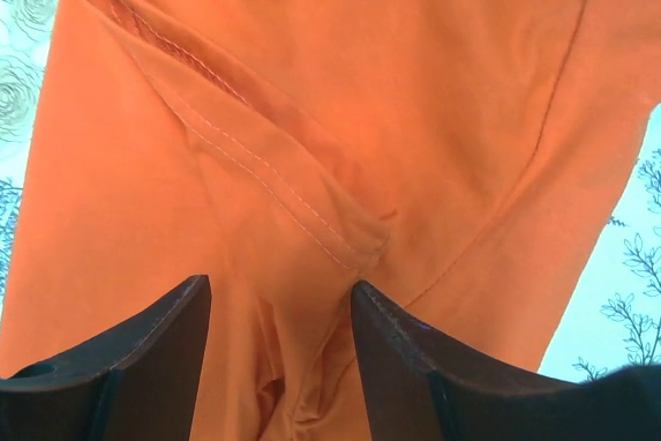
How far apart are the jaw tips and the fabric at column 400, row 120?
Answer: Around 7.1 centimetres.
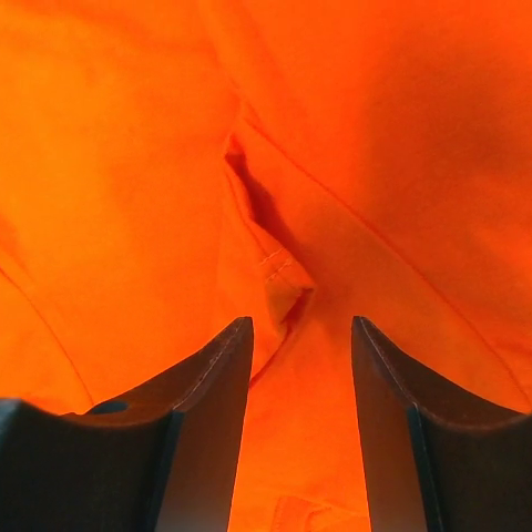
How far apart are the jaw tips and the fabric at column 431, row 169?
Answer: Around 6.8 centimetres.
